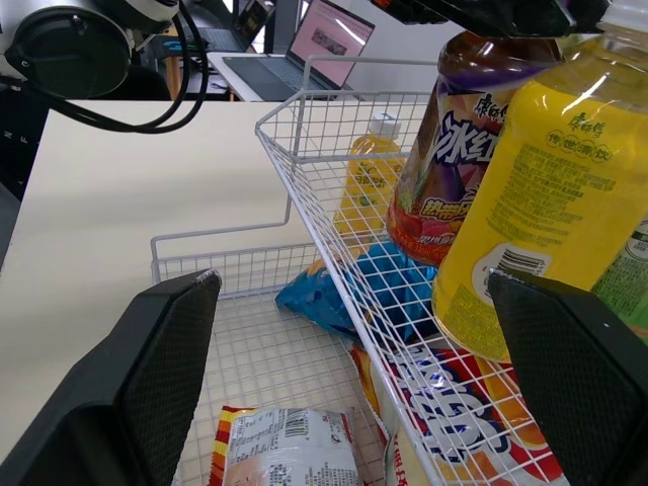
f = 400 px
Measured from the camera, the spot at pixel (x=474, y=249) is 163 mm away.
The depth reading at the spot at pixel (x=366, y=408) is 299 mm.
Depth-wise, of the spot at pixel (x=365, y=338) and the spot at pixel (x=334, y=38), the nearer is the spot at pixel (x=365, y=338).
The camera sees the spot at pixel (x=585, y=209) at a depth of 129 mm.
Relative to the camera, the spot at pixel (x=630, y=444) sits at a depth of 60 mm.
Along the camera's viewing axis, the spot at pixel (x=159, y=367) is 66 mm out.
